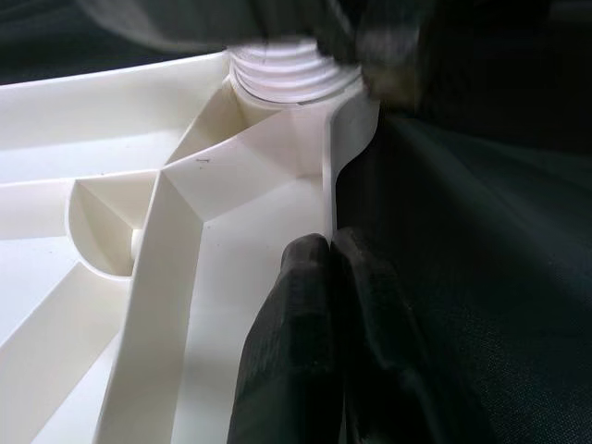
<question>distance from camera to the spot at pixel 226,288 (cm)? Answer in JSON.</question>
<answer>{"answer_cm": 14.1}</answer>
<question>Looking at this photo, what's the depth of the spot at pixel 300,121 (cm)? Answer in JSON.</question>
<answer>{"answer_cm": 14.1}</answer>
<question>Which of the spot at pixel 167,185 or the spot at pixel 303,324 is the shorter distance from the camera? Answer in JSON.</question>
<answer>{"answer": "spot at pixel 303,324"}</answer>
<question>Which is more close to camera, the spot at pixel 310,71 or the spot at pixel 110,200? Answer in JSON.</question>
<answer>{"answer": "spot at pixel 310,71"}</answer>
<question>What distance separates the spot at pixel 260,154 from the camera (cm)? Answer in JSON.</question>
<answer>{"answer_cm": 14.6}</answer>
